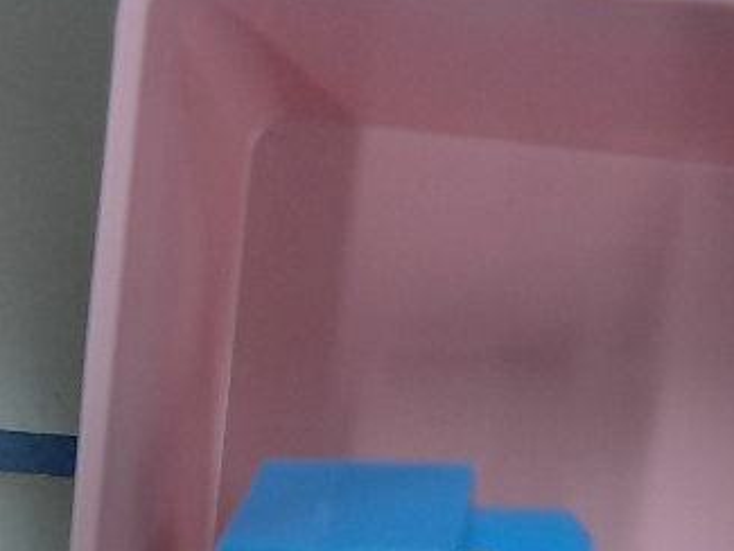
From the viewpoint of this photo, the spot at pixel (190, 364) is 0.21 m away.
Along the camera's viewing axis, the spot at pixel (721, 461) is 0.26 m out.
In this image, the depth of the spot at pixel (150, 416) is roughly 0.18 m.
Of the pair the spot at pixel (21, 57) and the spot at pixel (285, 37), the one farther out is the spot at pixel (21, 57).
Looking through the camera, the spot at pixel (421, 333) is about 0.25 m away.
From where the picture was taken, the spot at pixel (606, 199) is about 0.26 m away.
